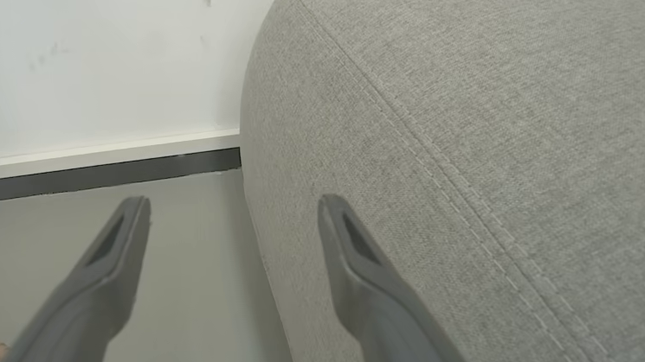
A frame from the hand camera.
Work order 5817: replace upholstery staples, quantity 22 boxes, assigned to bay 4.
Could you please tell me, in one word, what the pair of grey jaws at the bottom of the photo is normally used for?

Gripping

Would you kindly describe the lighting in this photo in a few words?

Soft, even indoor lighting

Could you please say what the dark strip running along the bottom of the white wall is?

A baseboard trim

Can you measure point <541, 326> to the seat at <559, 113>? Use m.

0.080

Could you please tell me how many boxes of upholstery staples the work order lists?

The work order lists 22 boxes of upholstery staples.

